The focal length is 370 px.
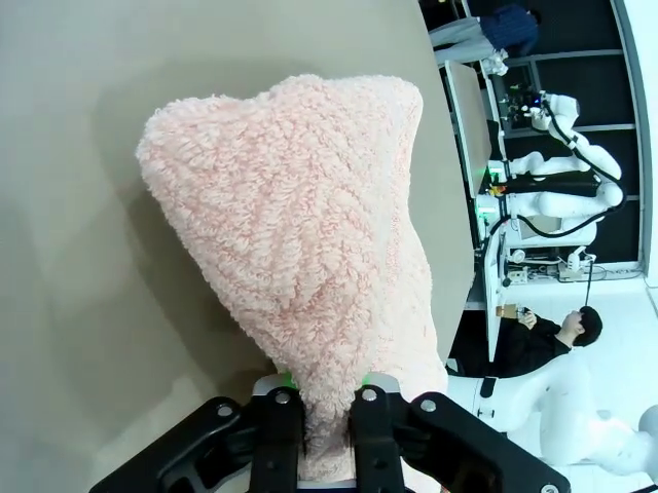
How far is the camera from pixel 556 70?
2.839m

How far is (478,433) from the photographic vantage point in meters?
0.089

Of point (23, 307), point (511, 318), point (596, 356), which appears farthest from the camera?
point (596, 356)

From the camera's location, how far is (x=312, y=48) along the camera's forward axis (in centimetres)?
24.5

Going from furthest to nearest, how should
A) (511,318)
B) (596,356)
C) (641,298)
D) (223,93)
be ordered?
(641,298) > (596,356) > (511,318) > (223,93)

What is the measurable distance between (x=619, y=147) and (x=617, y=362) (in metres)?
2.154

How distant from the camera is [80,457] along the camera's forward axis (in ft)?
0.316

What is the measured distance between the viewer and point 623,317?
114.15 inches

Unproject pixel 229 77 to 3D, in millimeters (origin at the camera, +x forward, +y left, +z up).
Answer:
(174, 50, 90)

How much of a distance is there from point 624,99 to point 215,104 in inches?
164.17

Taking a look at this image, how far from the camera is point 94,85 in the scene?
11.0cm

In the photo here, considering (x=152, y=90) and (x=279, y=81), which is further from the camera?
(x=279, y=81)

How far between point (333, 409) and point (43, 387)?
0.317ft

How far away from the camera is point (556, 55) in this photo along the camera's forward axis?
2.726 m

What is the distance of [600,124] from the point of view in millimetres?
2884

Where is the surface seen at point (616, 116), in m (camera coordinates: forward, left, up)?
(2.753, -2.901, 1.364)

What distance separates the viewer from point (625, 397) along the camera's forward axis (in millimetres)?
2198

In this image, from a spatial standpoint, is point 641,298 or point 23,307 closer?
point 23,307

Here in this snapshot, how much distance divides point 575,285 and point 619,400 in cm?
180.2

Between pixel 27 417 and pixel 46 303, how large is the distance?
0.039 meters

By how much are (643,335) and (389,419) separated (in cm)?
400.8

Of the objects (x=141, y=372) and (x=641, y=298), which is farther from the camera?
(x=641, y=298)

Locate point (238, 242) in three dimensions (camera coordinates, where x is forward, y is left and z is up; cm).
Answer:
(10.8, 2.6, 0.3)
